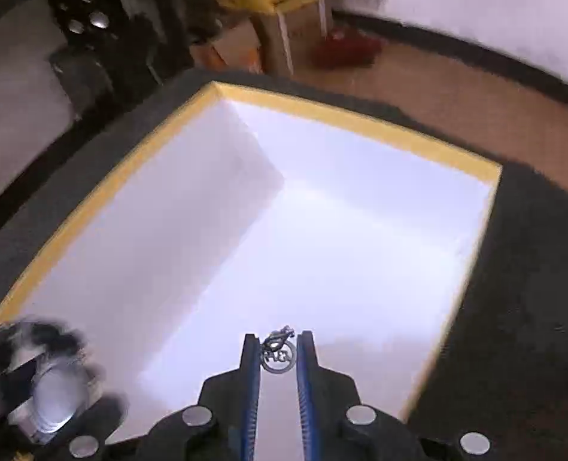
Operator: From this vantage point, how far off is the small silver charm at [279, 350], in centimeters?
Robot: 13.2 cm
Operator: When you look at this picture and think about how far things are from the camera, which would you say is nearer, the spot at pixel [16, 16] or the spot at pixel [355, 256]?
Robot: the spot at pixel [355, 256]
Operator: For my depth test, please say which of the spot at pixel [313, 57] and the spot at pixel [403, 304] is the farther object.
Robot: the spot at pixel [313, 57]
Operator: depth of the spot at pixel [339, 153]
Measure in centimeters.
Robot: 28.0 cm
Operator: Which is nearest the camera out of the spot at pixel [449, 423] and the spot at pixel [566, 158]?
Robot: the spot at pixel [449, 423]
